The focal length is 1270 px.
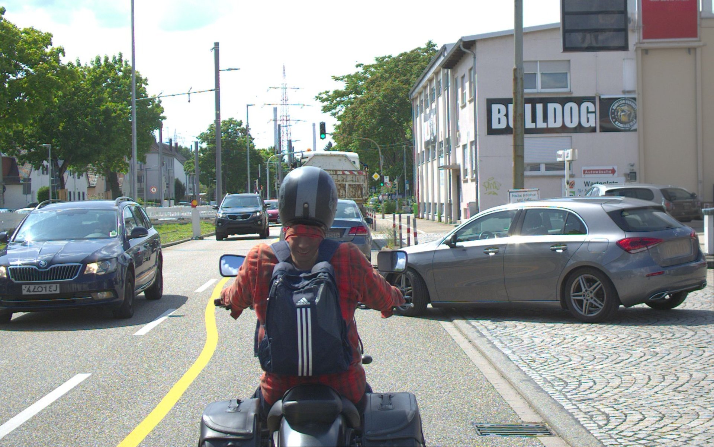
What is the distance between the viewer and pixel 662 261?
45.7ft

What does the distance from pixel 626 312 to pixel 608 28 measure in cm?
1254

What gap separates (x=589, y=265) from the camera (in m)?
14.3

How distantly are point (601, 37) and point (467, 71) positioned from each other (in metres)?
32.8

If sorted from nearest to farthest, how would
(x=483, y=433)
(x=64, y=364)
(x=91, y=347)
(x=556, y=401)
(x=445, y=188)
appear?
1. (x=483, y=433)
2. (x=556, y=401)
3. (x=64, y=364)
4. (x=91, y=347)
5. (x=445, y=188)

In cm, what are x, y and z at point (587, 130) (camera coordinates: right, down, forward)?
(902, -341, 4943)

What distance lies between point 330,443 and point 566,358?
23.9ft

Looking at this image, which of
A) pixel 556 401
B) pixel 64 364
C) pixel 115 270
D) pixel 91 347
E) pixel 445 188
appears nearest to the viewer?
pixel 556 401

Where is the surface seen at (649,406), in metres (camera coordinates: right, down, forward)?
(2.09, 1.32, 9.07)

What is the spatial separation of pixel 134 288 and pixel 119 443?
8.16 meters

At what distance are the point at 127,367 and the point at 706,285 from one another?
6578mm

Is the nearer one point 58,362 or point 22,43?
point 58,362

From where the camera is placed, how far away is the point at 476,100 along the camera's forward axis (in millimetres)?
55791

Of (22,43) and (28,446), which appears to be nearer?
(28,446)

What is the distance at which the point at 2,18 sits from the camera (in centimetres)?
5784

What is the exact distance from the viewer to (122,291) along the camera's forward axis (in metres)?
15.9

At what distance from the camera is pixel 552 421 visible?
8875 mm

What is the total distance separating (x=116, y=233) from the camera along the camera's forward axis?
54.8 ft

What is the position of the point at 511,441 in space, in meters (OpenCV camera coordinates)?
(1.01, 1.42, 8.20)

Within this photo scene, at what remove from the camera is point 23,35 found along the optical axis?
57.4m

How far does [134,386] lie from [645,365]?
14.3ft

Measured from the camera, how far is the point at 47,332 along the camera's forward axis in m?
14.8
